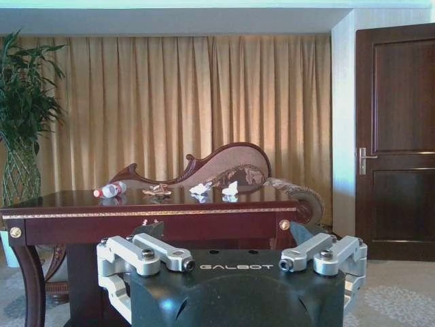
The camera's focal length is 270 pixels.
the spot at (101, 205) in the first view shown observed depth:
1.08 m
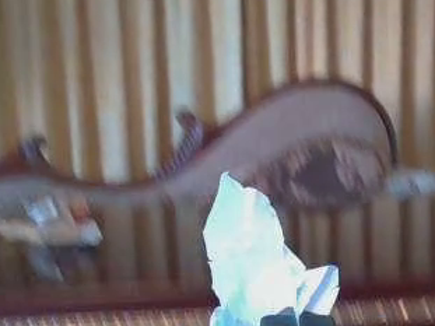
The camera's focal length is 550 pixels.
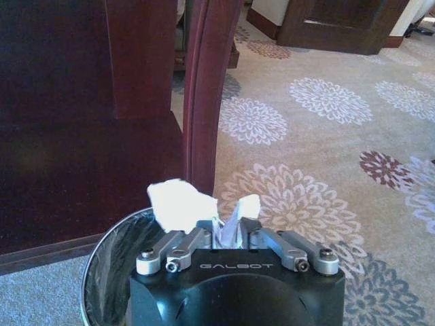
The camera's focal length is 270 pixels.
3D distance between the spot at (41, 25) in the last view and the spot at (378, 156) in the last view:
1.23 m
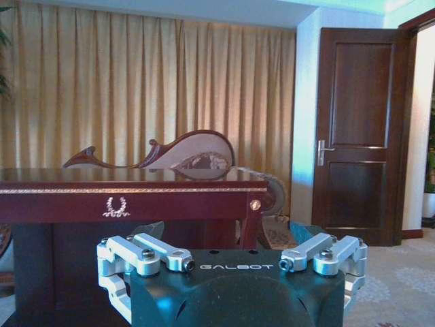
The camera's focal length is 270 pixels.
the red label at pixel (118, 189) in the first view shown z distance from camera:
1.25 m
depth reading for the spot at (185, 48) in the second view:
2.61 m
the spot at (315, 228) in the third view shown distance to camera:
0.79 m
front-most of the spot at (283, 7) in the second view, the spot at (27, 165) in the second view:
the spot at (27, 165) in the second view
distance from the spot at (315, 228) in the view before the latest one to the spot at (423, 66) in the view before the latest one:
2.03 m
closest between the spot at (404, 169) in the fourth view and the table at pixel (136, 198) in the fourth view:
the table at pixel (136, 198) in the fourth view
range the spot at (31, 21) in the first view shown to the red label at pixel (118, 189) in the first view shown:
2.37 m
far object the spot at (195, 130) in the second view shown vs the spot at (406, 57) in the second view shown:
the spot at (406, 57) in the second view shown
